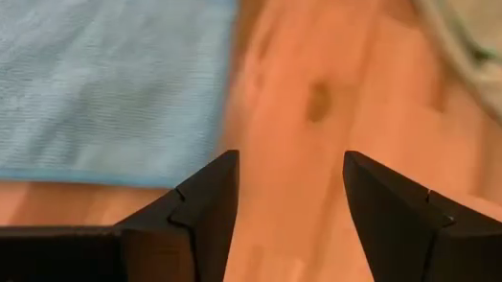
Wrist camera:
Please say whether the blue fabric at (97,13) lies to the right of the robot's hand. (yes/no) Answer: No
How deep is the blue fabric relative to the fingertips, in the gripper's pointing direction? Roughly is fine. Write numbers in words. Answer: One hundred fifteen millimetres
What vertical jog, in the gripper frame, puts the fingertips in line with the blue fabric? Roughly is fine. Write numbers in words. Answer: Forty-seven millimetres up
